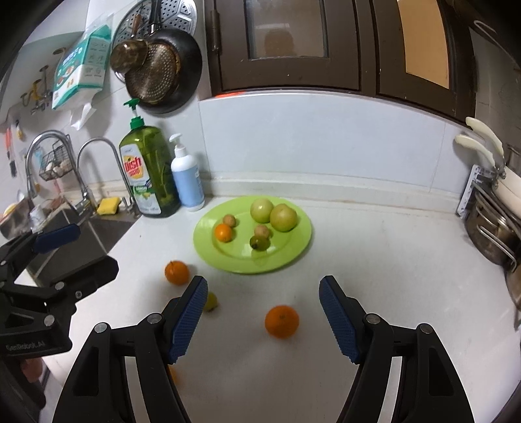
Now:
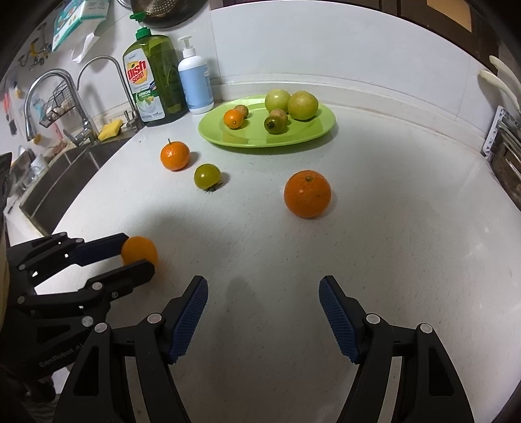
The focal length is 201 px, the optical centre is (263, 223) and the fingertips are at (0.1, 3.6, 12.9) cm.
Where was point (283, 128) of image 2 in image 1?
[266, 244]
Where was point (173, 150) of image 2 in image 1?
[174, 270]
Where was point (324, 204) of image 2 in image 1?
[293, 331]
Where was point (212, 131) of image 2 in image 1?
[205, 246]
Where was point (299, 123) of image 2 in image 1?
[280, 235]
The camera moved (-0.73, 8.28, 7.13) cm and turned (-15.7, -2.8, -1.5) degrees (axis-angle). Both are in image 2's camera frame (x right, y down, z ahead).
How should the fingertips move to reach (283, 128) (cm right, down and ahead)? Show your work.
In image 1: (266, 244)
Lens distortion: too large to triangulate
Depth ~ 26.4 cm
Right of the camera ~ 2.9 cm
Down from the camera ~ -13.7 cm
From the fingertips = (right, down, depth) - fingertips = (2.9, -13.7, 26.4) - (0.1, 3.6, 12.9) = (2.8, -17.3, 13.5) cm
Would closing now pinch that exact spot? no
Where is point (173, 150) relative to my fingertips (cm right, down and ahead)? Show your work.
In image 1: (174, 270)
Lens distortion: too large to triangulate
Depth ~ 22.5 cm
Right of the camera ~ -11.5 cm
Down from the camera ~ -9.3 cm
From the fingertips = (right, down, depth) - fingertips = (-11.5, -9.3, 22.5) - (0.1, 3.6, 12.9) = (-11.6, -12.9, 9.6) cm
Would closing now pinch that exact spot? no
